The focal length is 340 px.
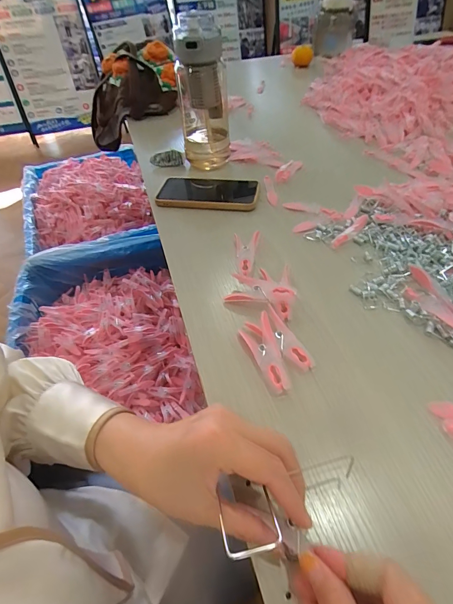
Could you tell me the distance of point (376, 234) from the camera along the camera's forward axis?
17.31 inches

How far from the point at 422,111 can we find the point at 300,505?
2.456 feet

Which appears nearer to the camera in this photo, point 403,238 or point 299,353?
point 299,353

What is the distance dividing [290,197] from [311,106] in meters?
0.386

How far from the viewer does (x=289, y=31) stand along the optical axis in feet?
6.773

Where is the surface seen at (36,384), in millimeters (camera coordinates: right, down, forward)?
(-175, 76, 314)

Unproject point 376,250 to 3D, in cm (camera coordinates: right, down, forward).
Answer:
(18.5, -6.3, 41.9)

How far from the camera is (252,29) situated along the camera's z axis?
2073 mm

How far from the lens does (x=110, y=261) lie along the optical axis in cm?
101.7

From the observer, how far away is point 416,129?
2.041 feet

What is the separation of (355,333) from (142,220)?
0.955 m

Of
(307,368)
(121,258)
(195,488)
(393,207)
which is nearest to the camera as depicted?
(195,488)

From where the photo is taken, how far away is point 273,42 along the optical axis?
2033 mm

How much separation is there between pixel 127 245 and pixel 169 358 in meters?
0.408

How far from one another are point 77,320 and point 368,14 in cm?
244.8

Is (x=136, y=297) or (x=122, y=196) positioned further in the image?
(x=122, y=196)

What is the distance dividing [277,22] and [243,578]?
2526 mm

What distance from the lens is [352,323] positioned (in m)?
0.363

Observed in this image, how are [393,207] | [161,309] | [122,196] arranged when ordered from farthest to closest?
[122,196], [161,309], [393,207]

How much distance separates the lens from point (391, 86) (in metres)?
0.712

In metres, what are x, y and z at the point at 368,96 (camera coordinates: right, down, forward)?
(0.300, -0.433, 0.714)

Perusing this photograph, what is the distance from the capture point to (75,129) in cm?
245.6

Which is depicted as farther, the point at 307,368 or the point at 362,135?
the point at 362,135
